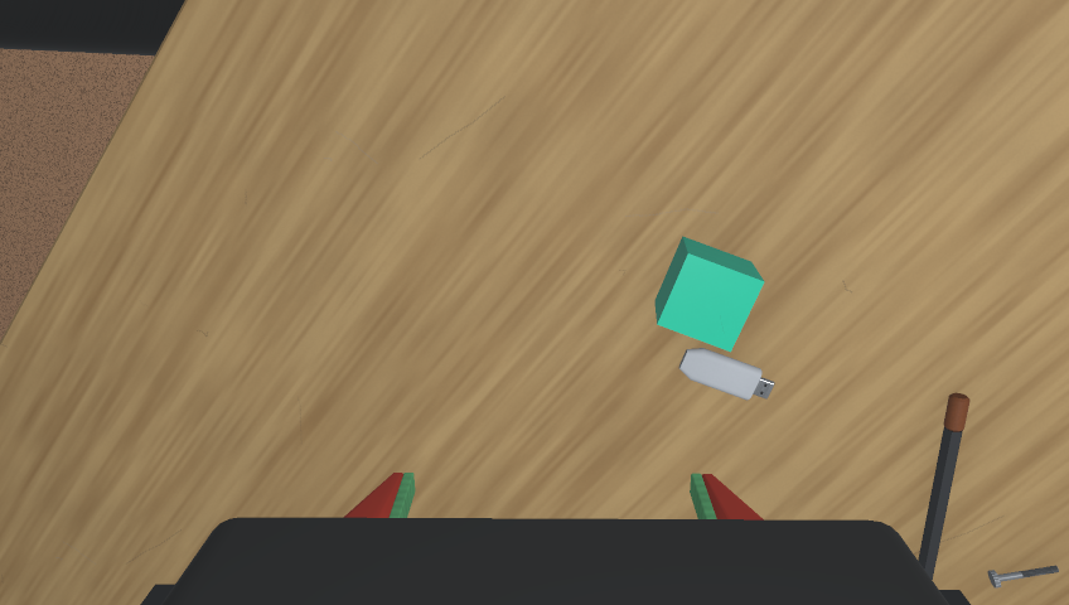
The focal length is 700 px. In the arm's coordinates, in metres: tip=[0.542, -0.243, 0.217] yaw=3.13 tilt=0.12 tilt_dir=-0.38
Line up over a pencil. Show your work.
Pencil: at (943, 479)
Spot straight below the gripper: (588, 293)
Error right in the image ≈ 0.149 m
Error up in the image ≈ -0.074 m
Image right, in the arm's axes = (cos(yaw), sin(yaw)) = (cos(3.13), sin(3.13)) = (-1.000, 0.012)
Image up, in the arm's axes = (-sin(yaw), cos(yaw)) = (-0.012, -1.000)
Move = error right × image right + error up × image up = 0.149 × (-1.000, 0.012) + (-0.074) × (-0.012, -1.000) = (-0.148, 0.076) m
Target = tip + move = (0.542, -0.243) + (-0.148, 0.076) = (0.394, -0.167) m
Distance to move = √((-0.148)² + 0.076²) = 0.166 m
Lined up before the move (within 0.02 m)? 0.166 ≥ 0.02, so no
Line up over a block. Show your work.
Block: at (707, 294)
Spot straight below the gripper: (588, 293)
Error right in the image ≈ 0.045 m
Error up in the image ≈ 0.011 m
Image right, in the arm's axes = (cos(yaw), sin(yaw)) = (cos(3.13), sin(3.13)) = (-1.000, 0.012)
Image up, in the arm's axes = (-sin(yaw), cos(yaw)) = (-0.012, -1.000)
Move = error right × image right + error up × image up = 0.045 × (-1.000, 0.012) + 0.011 × (-0.012, -1.000) = (-0.045, -0.010) m
Target = tip + move = (0.542, -0.243) + (-0.045, -0.010) = (0.497, -0.253) m
Distance to move = √((-0.045)² + (-0.010)²) = 0.046 m
Lined up before the move (within 0.02 m)? 0.046 ≥ 0.02, so no
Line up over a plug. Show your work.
Plug: at (725, 373)
Spot straight below the gripper: (588, 293)
Error right in the image ≈ 0.057 m
Error up in the image ≈ -0.031 m
Image right, in the arm's axes = (cos(yaw), sin(yaw)) = (cos(3.13), sin(3.13)) = (-1.000, 0.012)
Image up, in the arm's axes = (-sin(yaw), cos(yaw)) = (-0.012, -1.000)
Move = error right × image right + error up × image up = 0.057 × (-1.000, 0.012) + (-0.031) × (-0.012, -1.000) = (-0.057, 0.032) m
Target = tip + move = (0.542, -0.243) + (-0.057, 0.032) = (0.485, -0.211) m
Distance to move = √((-0.057)² + 0.032²) = 0.065 m
Lined up before the move (within 0.02 m)? 0.065 ≥ 0.02, so no
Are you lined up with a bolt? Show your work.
Bolt: at (1019, 575)
Spot straight below the gripper: (588, 293)
Error right in the image ≈ 0.187 m
Error up in the image ≈ -0.120 m
Image right, in the arm's axes = (cos(yaw), sin(yaw)) = (cos(3.13), sin(3.13)) = (-1.000, 0.012)
Image up, in the arm's axes = (-sin(yaw), cos(yaw)) = (-0.012, -1.000)
Move = error right × image right + error up × image up = 0.187 × (-1.000, 0.012) + (-0.120) × (-0.012, -1.000) = (-0.186, 0.122) m
Target = tip + move = (0.542, -0.243) + (-0.186, 0.122) = (0.356, -0.121) m
Distance to move = √((-0.186)² + 0.122²) = 0.222 m
Lined up (within 0.02 m)? 0.222 ≥ 0.02, so no
